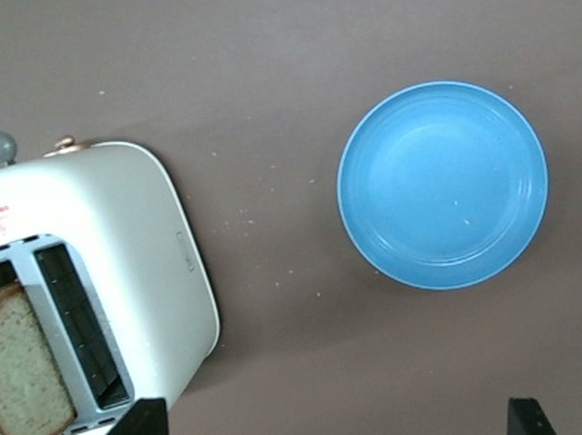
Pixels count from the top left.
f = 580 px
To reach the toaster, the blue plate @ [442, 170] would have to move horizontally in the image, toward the left.
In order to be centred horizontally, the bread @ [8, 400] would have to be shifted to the right.
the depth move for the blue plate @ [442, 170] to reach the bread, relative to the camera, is closer
